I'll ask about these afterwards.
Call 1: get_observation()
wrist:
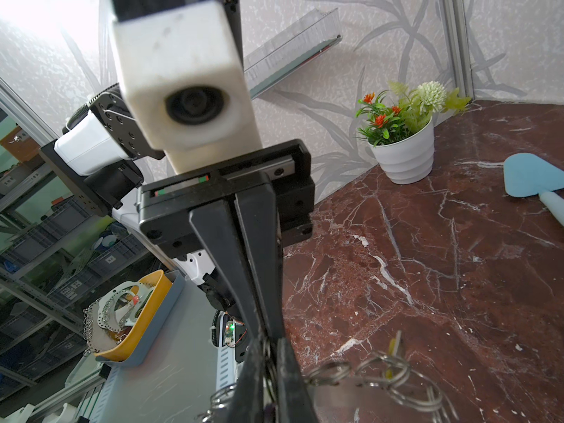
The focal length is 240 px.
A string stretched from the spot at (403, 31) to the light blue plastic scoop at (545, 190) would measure 49.1 centimeters.
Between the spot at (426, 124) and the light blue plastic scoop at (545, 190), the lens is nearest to the light blue plastic scoop at (545, 190).
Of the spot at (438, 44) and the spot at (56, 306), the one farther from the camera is the spot at (56, 306).
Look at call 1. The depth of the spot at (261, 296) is 10.8 centimeters.
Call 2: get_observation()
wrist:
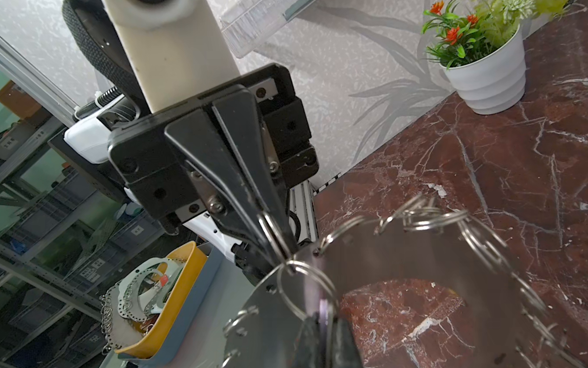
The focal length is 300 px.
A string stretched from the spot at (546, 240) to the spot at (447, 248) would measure 32.9 centimeters.
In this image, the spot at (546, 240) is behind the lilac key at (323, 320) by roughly 23.2 centimeters.
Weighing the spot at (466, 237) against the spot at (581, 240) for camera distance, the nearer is the spot at (466, 237).
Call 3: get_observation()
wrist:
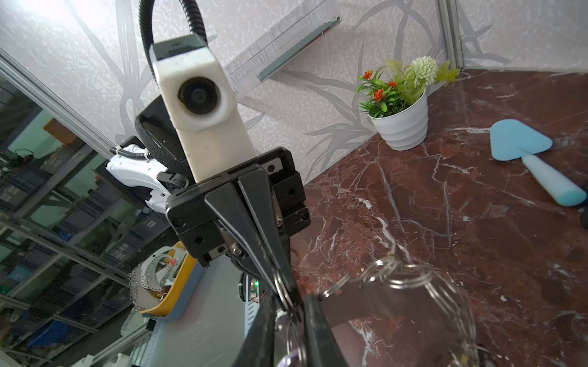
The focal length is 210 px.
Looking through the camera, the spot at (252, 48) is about 57.3 centimeters away.
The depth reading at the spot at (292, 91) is 65.2 centimeters.
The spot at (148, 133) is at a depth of 19.1 centimeters.
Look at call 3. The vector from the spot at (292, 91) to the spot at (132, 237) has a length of 231.6 centimeters.
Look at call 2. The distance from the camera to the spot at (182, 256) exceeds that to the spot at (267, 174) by 70.6 centimeters.
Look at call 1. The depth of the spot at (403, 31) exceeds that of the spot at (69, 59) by 11.9 centimeters.
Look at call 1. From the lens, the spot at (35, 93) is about 54.3 centimeters away.
